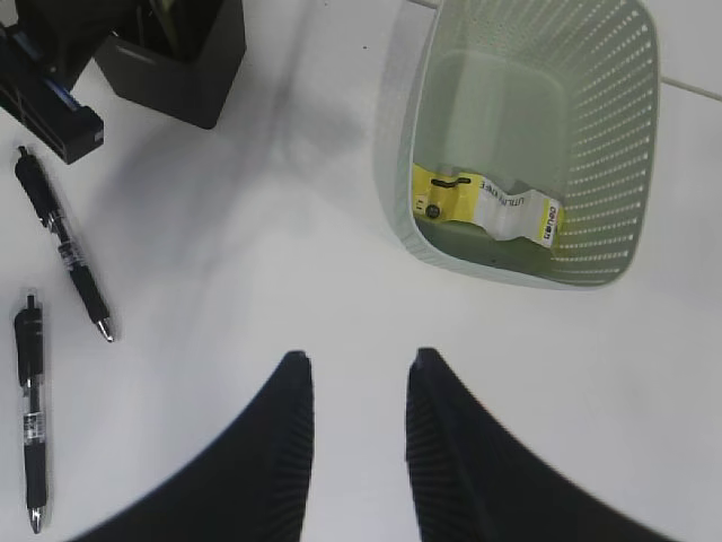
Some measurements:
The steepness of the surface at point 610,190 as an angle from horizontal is 85°.
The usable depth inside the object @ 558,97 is 0.091 metres.
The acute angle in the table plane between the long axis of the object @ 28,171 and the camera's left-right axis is 61°.
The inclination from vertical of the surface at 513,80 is 87°.
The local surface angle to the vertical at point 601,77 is 7°.
